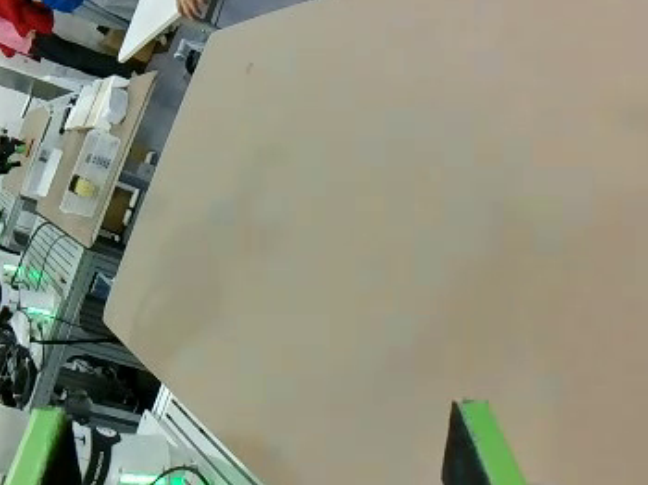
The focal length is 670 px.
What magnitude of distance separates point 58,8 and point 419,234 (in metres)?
4.684

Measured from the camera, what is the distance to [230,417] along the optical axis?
2.465 feet

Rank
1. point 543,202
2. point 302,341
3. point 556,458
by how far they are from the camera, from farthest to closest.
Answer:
point 302,341 → point 543,202 → point 556,458

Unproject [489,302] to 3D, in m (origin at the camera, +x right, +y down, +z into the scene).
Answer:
(0.131, 0.047, 0.518)

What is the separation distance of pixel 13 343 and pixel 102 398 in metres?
0.460

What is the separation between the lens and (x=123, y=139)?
2.167 m

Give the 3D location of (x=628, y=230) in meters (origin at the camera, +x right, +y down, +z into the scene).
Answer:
(0.214, -0.008, 0.438)

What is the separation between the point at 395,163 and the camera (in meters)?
0.668

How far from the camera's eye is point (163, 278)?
1.039 meters

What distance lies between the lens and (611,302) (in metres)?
0.431

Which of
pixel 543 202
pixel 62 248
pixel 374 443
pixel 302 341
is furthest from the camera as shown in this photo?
pixel 62 248

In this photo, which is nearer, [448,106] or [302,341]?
[448,106]

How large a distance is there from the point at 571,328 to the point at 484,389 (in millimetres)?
84

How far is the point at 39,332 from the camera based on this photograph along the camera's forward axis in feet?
6.571

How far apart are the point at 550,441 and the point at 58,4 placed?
489.9cm

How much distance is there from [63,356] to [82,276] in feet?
0.903

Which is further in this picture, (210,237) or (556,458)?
(210,237)

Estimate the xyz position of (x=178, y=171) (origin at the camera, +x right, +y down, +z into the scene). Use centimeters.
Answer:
(-24.8, -12.3, 112.9)

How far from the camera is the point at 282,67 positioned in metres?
0.950

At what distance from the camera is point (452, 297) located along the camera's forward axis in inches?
21.72

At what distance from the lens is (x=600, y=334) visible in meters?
0.430

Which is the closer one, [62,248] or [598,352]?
[598,352]

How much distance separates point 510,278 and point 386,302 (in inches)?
5.48
